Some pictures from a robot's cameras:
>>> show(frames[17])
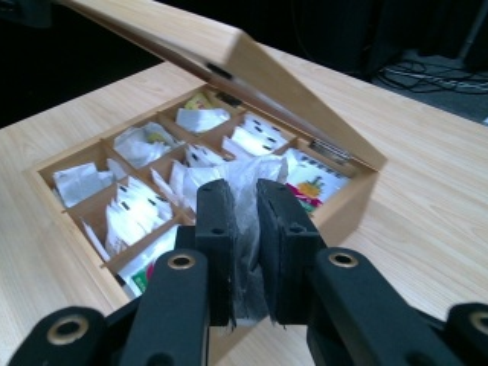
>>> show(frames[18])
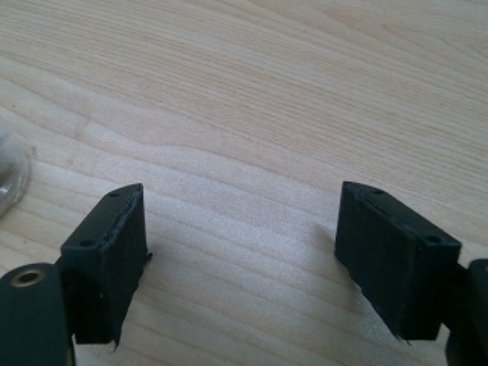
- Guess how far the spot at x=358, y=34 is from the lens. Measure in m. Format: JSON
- {"value_m": 0.167}
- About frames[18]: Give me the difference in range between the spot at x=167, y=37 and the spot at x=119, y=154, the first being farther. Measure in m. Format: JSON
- {"value_m": 0.036}
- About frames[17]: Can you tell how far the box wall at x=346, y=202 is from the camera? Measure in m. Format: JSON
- {"value_m": 0.268}
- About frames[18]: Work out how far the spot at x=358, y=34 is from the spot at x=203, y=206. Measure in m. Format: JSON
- {"value_m": 0.119}
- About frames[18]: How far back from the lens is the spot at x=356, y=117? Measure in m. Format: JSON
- {"value_m": 0.139}
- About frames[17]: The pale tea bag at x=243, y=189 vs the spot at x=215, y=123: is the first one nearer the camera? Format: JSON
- {"value": true}
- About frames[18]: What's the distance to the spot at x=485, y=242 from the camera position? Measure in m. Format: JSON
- {"value_m": 0.116}
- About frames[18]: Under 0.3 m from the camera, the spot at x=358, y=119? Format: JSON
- {"value": true}
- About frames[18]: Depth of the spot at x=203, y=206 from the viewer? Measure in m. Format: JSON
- {"value_m": 0.114}
